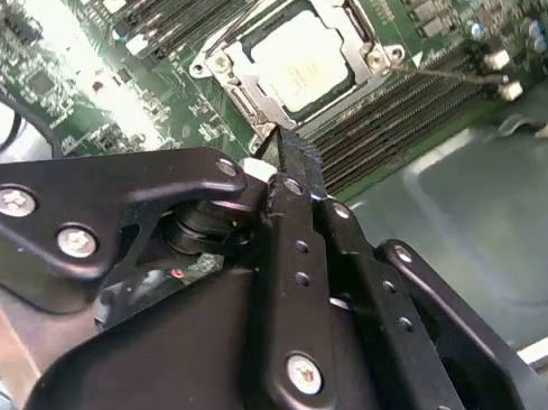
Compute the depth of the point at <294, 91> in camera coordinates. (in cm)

24.3 centimeters

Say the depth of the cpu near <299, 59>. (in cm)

23.5 centimeters

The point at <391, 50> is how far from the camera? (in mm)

244 millimeters

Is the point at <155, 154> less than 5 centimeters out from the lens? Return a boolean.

false

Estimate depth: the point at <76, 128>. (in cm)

25.0 centimeters

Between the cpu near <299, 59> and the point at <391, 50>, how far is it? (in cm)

5.3 centimeters

